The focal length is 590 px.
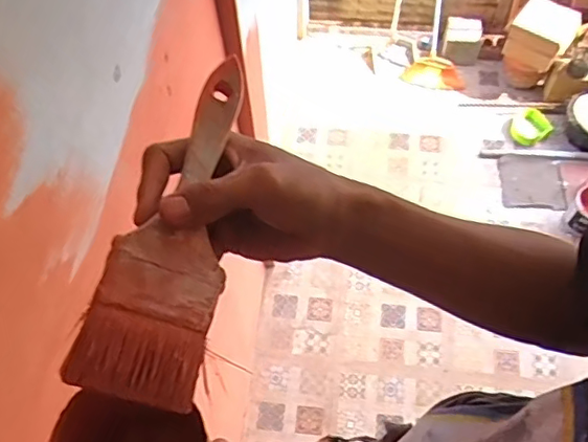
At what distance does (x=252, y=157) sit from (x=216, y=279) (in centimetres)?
7.6

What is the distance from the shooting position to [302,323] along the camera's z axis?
8.416 ft

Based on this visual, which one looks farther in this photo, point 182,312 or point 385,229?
point 385,229

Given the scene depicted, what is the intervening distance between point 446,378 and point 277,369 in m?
0.712

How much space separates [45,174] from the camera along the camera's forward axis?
0.688 m

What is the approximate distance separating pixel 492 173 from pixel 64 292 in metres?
2.439

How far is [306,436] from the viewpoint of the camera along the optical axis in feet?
7.779

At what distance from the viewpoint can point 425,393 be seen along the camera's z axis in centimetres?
246.6

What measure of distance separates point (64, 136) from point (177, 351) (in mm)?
508

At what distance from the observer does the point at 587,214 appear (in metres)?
2.611

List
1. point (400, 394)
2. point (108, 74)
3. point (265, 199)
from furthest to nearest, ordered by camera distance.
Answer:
point (400, 394)
point (108, 74)
point (265, 199)

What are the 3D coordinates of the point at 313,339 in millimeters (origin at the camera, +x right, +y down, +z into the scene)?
(83, 509, 2547)

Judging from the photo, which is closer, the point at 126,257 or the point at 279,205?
the point at 126,257

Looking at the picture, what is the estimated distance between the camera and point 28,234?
66.1cm

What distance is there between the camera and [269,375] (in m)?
2.503

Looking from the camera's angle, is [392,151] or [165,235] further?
[392,151]

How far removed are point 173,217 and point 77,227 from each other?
19.44 inches

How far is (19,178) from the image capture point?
2.100 feet

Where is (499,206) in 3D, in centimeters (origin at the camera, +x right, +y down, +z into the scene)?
(96.1, -6.6, 278.1)

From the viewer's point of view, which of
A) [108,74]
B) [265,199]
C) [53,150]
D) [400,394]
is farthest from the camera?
[400,394]

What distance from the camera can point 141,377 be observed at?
0.296m

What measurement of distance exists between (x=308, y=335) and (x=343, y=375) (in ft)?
0.738

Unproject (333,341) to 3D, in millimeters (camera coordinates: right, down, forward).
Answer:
(169, 520, 2557)
